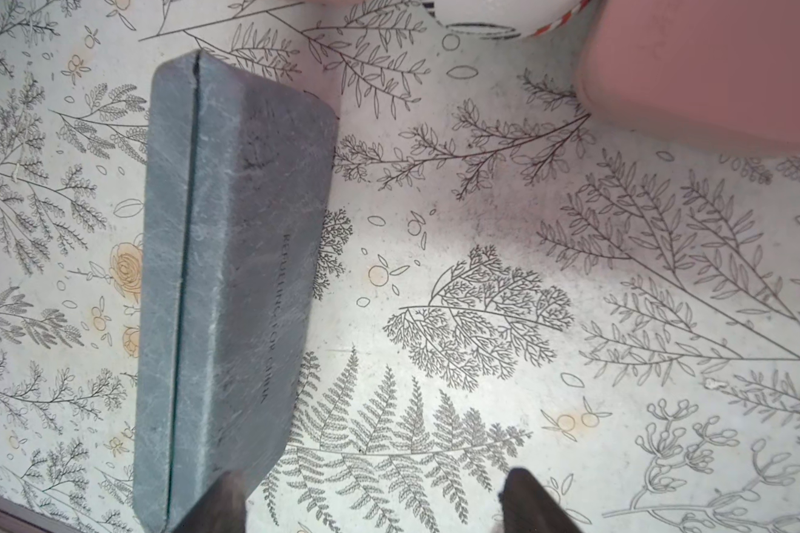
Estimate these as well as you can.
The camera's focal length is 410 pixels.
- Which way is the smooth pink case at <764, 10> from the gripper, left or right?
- I'd say right.
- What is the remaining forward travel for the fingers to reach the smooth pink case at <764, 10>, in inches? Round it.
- About 3in.
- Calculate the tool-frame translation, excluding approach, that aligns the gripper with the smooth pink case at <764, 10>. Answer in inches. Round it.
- Move 4in to the right and 4in up.
